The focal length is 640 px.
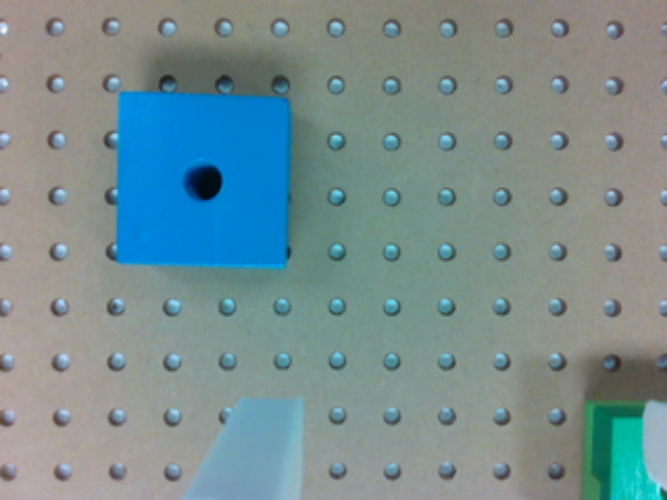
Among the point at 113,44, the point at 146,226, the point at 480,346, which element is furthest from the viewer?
the point at 113,44

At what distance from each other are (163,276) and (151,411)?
0.062 metres

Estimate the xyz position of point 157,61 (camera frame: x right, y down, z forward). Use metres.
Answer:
(-0.080, -0.084, 0.290)

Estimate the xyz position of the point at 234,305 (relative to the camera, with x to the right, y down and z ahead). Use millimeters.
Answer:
(-46, 26, 293)

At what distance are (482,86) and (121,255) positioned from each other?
0.173 m

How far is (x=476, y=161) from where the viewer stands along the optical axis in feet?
0.958

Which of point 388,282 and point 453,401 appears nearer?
point 453,401

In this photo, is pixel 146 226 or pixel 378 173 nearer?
pixel 146 226

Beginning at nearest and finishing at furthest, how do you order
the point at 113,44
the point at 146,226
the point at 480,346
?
the point at 480,346
the point at 146,226
the point at 113,44

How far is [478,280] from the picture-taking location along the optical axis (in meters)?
0.292

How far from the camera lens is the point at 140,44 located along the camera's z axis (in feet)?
0.950

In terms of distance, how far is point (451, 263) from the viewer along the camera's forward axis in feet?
0.959

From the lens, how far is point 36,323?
0.957 feet

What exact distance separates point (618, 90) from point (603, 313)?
0.294 metres

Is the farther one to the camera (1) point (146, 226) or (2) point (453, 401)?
(1) point (146, 226)

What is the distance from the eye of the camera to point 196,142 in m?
0.250

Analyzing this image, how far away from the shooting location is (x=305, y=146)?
291 mm

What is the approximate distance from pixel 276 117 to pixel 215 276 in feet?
0.272

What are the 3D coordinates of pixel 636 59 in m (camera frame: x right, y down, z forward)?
(0.136, -0.086, 0.292)

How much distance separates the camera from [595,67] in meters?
0.292

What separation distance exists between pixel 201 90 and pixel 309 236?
3.23 inches

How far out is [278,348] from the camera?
11.54 inches

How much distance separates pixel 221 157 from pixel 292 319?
0.276 feet
